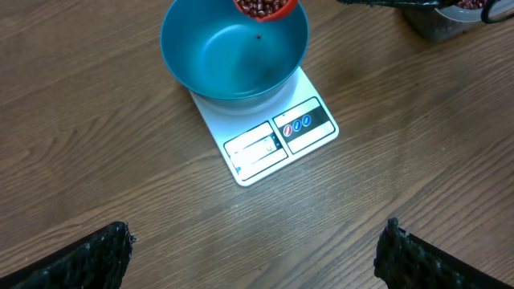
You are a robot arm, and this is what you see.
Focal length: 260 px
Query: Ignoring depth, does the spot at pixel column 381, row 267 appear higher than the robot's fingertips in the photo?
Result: No
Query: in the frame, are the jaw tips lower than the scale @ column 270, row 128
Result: Yes
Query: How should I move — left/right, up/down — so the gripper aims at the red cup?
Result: Right by 1.6 centimeters / up by 7.5 centimeters
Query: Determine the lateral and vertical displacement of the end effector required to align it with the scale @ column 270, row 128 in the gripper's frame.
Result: Right by 1.6 centimeters / down by 6.0 centimeters
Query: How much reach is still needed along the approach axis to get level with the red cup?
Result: 19.5 centimeters
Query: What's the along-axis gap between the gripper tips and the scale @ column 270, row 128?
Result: 24.8 centimeters
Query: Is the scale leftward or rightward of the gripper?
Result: Right
